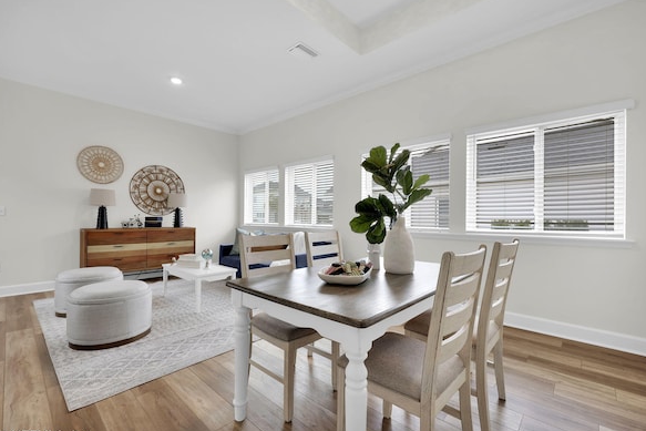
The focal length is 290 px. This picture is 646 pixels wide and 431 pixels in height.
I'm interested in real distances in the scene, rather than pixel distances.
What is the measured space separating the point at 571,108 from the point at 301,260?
326 centimetres

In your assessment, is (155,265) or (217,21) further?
(155,265)

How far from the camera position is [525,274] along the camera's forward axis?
273cm

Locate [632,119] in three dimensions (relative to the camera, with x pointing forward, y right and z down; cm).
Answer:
(228, 238, -74)

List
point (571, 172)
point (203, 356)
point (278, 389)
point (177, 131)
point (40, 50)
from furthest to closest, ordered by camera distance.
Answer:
point (177, 131) > point (40, 50) > point (571, 172) > point (203, 356) > point (278, 389)

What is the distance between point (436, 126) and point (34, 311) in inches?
189

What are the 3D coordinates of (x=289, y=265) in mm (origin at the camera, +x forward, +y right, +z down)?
(2012, -231, 347)

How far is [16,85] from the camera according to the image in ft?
12.4

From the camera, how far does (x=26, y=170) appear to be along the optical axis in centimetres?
385

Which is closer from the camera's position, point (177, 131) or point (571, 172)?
point (571, 172)

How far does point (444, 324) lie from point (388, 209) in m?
0.79

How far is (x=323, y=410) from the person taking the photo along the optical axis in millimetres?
1581

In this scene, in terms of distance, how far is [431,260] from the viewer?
3279 mm

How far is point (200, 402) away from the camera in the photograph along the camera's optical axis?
1.64 meters

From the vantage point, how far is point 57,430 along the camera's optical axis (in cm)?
140

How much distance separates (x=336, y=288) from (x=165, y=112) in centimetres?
503

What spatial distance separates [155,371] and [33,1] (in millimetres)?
3169

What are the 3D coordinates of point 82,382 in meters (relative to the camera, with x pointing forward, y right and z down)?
(1.79, -1.50, 1.05)

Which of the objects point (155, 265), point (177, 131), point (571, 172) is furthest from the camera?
point (177, 131)

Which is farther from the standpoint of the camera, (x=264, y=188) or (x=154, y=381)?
(x=264, y=188)

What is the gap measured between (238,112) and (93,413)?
455cm

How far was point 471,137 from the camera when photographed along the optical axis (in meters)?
3.07

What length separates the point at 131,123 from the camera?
4710 mm
